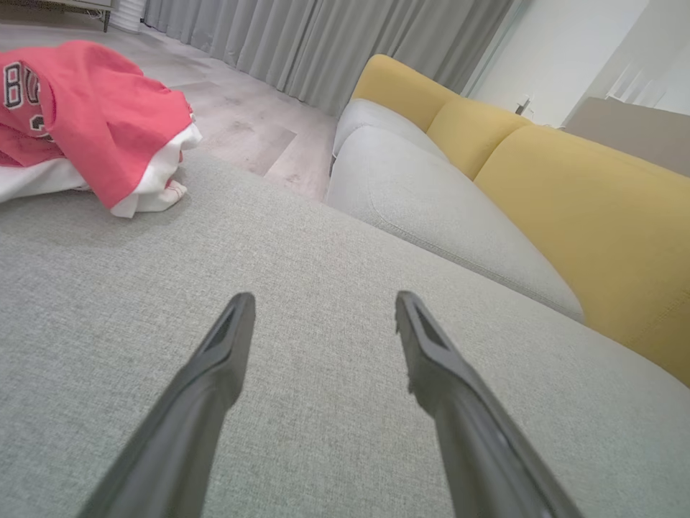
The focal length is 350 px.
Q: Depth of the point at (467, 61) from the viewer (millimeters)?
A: I'd say 3440 mm.
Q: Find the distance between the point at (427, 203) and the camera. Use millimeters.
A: About 776 mm.
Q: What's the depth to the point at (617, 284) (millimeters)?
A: The depth is 794 mm.
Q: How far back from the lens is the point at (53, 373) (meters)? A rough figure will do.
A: 0.15 m.
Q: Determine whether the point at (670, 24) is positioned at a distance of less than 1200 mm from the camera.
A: no
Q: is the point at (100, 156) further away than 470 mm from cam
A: no
